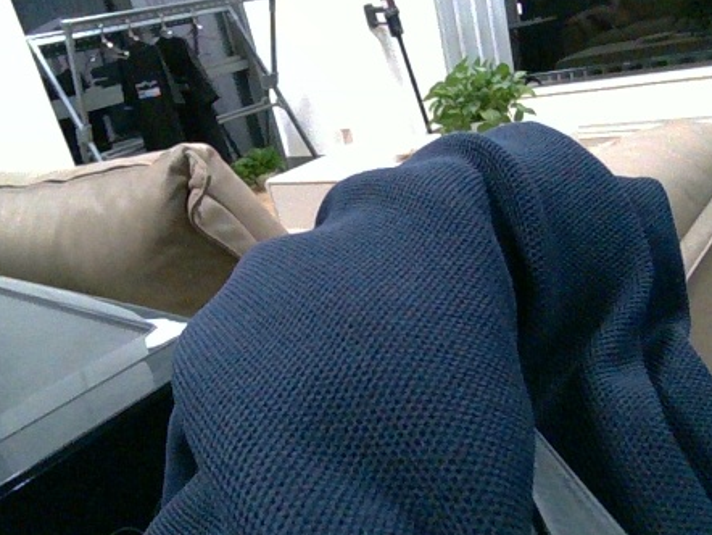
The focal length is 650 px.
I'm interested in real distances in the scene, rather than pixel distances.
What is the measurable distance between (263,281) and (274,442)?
0.025 meters

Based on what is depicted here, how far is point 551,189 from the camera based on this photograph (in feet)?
0.326

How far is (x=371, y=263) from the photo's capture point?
0.082m

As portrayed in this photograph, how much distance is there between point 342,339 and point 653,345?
2.34 inches

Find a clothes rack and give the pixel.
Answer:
(155, 63)

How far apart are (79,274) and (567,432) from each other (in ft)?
2.322

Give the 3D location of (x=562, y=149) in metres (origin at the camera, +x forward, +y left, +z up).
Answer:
(0.105, -0.034, 0.019)

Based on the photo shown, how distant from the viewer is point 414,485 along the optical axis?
2.49 inches

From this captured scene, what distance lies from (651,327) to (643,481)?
0.094ft

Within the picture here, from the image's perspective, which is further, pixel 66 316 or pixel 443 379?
pixel 66 316

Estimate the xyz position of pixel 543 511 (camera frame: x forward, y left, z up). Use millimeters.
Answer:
(70, -21, -27)

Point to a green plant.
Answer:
[477,94]

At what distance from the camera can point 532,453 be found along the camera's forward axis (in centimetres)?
7.0

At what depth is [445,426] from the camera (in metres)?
0.066

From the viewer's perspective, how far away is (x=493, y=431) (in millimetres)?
67

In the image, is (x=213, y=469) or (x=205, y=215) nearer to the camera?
(x=213, y=469)

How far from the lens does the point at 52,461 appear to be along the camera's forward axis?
23.6 cm

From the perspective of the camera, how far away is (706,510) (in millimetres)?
83

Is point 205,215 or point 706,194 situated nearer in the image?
point 205,215
